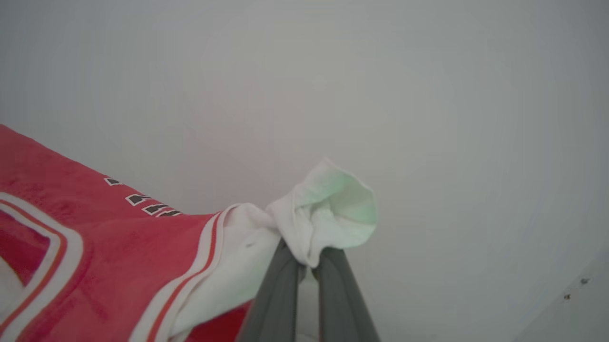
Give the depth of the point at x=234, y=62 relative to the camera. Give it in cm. About 30.5 cm from the camera.
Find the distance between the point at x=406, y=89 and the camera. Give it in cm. 27.4 cm.
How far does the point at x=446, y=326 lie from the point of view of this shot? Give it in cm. It's 38.5 cm away.
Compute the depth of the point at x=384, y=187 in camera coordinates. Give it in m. About 0.322 m from the camera.
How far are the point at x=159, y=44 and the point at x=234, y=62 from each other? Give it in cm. Looks like 11.4 cm.
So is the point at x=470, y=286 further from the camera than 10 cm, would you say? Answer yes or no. yes
